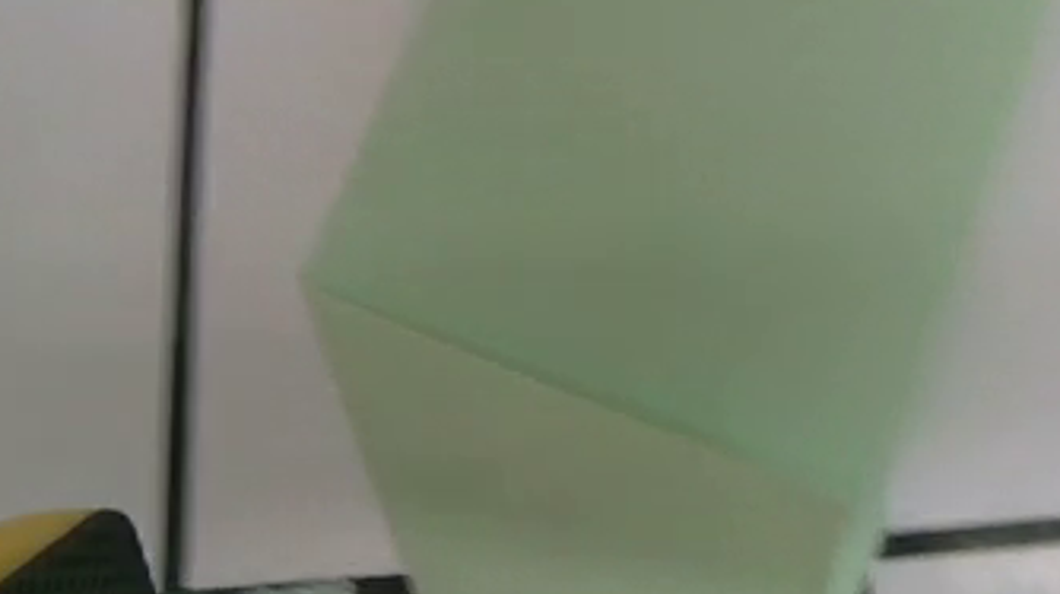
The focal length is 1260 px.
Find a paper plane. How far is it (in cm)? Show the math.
Pixel: (661, 300)
Endpoints: (322, 233), (909, 419)
Span in pixels = sqrt((909 - 322)**2 + (419 - 233)**2) = 616 px
True span ~ 9.6 cm
Depth = focal length * true span / span in pixels = 1260 * 9.6 / 616 = 19.6 cm
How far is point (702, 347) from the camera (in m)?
0.195
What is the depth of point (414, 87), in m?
0.204
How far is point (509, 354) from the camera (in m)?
0.193
